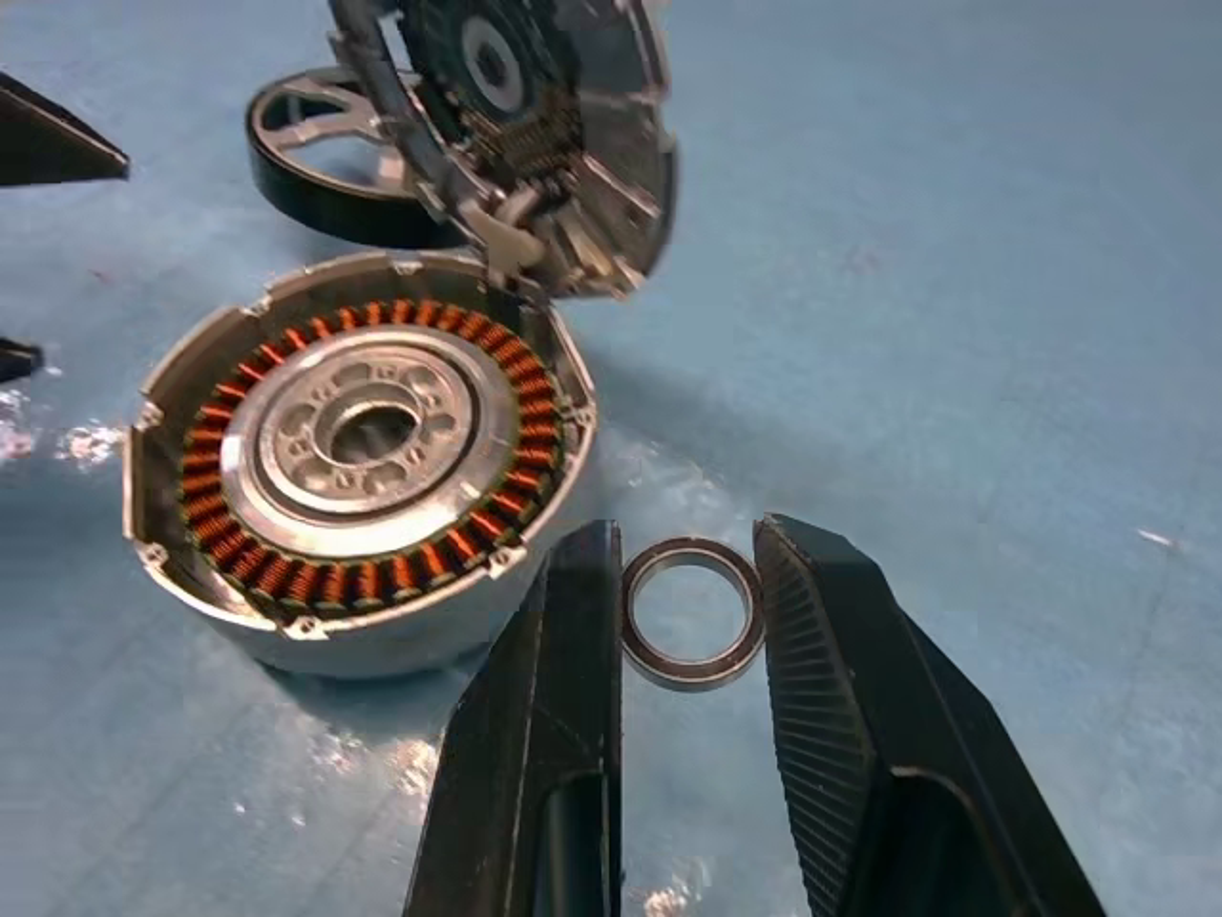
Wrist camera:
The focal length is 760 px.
1. The round scratched motor housing at (358,469) would end up on which side, right or left, if the picture were turned through 180°?
Right.
2. If the goal is to get the round scratched motor housing at (358,469) farther from the photo's vertical midline, should I tap its left or right side?
Right.
